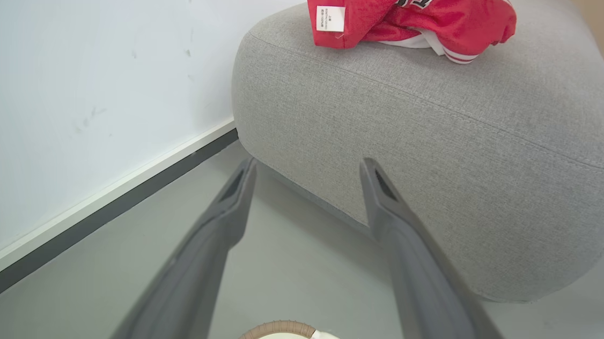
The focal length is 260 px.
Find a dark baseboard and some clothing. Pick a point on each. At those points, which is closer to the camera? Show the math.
Dark baseboard: pixel (105, 213), depth: about 46.8 cm
Clothing: pixel (408, 1), depth: about 29.2 cm
Comparison: 29.2 < 46.8
Closer: clothing
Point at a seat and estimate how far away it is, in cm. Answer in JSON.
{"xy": [446, 130], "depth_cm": 27.9}
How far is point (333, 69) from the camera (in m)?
0.33
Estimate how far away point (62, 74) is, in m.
0.34
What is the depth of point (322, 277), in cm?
45.0
